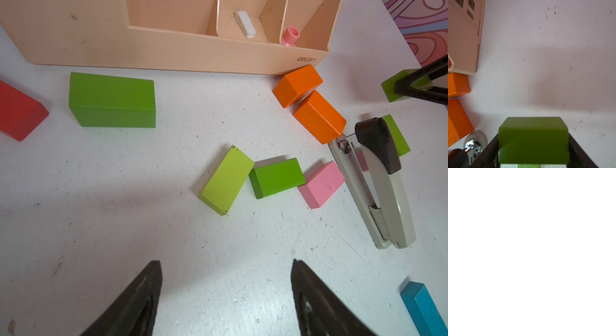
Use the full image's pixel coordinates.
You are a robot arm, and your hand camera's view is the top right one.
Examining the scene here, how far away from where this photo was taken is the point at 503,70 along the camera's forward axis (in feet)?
0.550

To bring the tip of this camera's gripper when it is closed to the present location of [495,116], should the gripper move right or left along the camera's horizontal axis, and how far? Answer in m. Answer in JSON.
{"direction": "left", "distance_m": 0.067}

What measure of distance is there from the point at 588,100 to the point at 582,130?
48 mm

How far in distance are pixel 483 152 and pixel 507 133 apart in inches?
0.77

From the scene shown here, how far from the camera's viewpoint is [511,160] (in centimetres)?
7.8

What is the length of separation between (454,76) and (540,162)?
0.156 m

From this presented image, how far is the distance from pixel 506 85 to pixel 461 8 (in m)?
0.115

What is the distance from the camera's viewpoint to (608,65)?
15.7 cm

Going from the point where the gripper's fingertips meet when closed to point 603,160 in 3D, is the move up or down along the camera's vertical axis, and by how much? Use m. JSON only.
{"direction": "down", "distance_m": 0.065}

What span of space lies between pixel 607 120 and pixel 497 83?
0.641 ft

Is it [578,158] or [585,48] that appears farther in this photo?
[585,48]

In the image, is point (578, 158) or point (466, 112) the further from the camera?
point (466, 112)

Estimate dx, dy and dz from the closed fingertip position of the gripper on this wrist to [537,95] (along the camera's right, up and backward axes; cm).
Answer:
(0.5, 3.2, -6.6)

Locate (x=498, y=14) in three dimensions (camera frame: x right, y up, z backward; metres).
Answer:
(-0.061, 0.119, -0.175)

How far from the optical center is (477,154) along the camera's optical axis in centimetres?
15.1

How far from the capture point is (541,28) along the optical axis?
6.65 inches

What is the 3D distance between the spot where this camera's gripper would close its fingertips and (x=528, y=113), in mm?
66

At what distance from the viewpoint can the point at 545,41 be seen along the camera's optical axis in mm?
167

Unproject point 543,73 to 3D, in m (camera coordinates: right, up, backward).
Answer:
(0.020, 0.017, -0.163)

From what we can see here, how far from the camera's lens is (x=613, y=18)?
16.2 cm

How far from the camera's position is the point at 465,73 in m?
0.154

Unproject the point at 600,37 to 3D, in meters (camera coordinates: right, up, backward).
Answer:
(0.122, 0.077, -0.161)

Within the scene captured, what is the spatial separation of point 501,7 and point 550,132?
208 millimetres

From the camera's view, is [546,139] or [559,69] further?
[559,69]

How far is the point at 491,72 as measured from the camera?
16.9 cm
